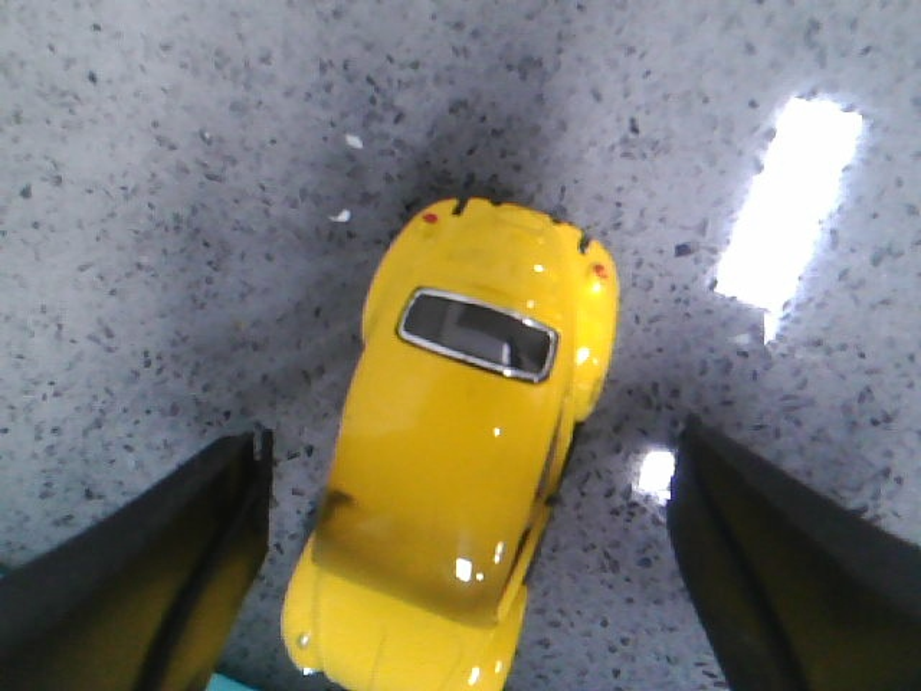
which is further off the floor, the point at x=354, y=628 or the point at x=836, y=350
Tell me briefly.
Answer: The one that's higher is the point at x=354, y=628.
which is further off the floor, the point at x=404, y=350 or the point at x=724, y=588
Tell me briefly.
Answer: The one that's higher is the point at x=724, y=588.
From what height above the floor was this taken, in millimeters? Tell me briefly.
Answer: The lens's height over the floor is 144 millimetres.
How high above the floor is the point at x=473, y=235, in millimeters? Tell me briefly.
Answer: Measured up from the floor, the point at x=473, y=235 is at 20 millimetres.
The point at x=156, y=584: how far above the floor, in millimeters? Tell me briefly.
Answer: Relative to the floor, the height of the point at x=156, y=584 is 81 millimetres.
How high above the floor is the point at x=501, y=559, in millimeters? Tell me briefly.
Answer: Measured up from the floor, the point at x=501, y=559 is at 40 millimetres.
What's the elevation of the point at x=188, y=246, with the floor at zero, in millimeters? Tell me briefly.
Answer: Relative to the floor, the height of the point at x=188, y=246 is 0 millimetres.
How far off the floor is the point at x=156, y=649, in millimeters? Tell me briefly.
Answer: Measured up from the floor, the point at x=156, y=649 is at 82 millimetres.
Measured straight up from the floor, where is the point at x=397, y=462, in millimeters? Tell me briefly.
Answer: Measured up from the floor, the point at x=397, y=462 is at 40 millimetres.
